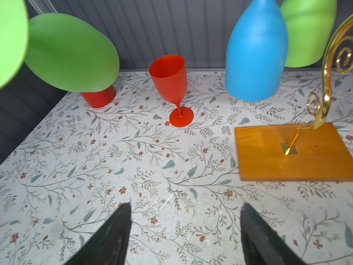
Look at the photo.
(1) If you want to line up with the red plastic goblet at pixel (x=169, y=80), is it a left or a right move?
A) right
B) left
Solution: B)
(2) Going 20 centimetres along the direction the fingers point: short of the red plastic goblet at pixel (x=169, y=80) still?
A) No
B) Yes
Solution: B)
